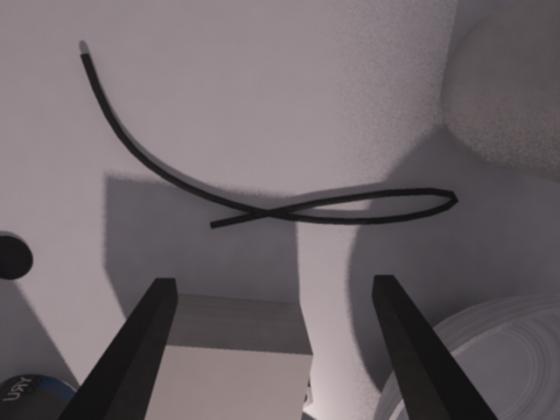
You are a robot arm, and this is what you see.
* **depth to the coin at pixel (14, 258):** 18.9 cm
* **the block at pixel (233, 361) depth from viewpoint:** 16.7 cm
* **the spot at pixel (317, 317) range from camera:** 21.7 cm
* **range the block at pixel (233, 361) to the coin at pixel (14, 258):** 12.5 cm
* **more distant of the bowl at pixel (501, 358) / the spot at pixel (234, 144):** the bowl at pixel (501, 358)
* **dist the bowl at pixel (501, 358) to the spot at pixel (234, 144):** 21.1 cm
* **the spot at pixel (225, 175) depth estimate:** 18.9 cm
* **viewer distance to the spot at pixel (531, 0):** 14.8 cm
